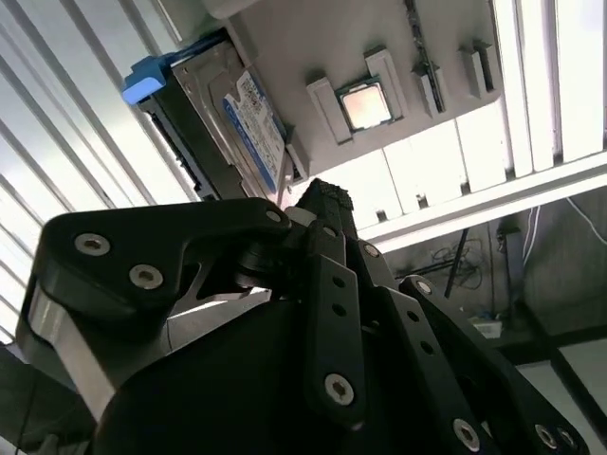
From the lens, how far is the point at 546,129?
1.031 ft

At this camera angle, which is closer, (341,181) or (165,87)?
(165,87)

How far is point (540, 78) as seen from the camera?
0.961 feet

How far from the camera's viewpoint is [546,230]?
134.2 centimetres

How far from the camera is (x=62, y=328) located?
7.1 cm

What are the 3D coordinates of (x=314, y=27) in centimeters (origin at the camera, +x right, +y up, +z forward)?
(0.9, 14.3, 27.0)

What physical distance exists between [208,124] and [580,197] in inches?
59.02

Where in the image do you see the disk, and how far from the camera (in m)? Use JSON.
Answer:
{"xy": [238, 128], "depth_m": 0.197}

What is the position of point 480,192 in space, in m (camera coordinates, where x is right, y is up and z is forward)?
(0.165, 0.030, 0.346)

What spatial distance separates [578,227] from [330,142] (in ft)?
4.62

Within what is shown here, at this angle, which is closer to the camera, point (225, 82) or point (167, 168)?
point (225, 82)

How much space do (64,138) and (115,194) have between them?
64mm

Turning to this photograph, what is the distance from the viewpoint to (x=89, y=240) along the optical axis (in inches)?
2.89

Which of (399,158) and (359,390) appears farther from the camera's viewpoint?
(399,158)

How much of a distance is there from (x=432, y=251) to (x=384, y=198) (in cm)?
112.2

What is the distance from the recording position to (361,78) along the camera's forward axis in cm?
28.7

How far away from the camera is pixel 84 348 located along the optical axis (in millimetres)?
67

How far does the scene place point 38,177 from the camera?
351 mm
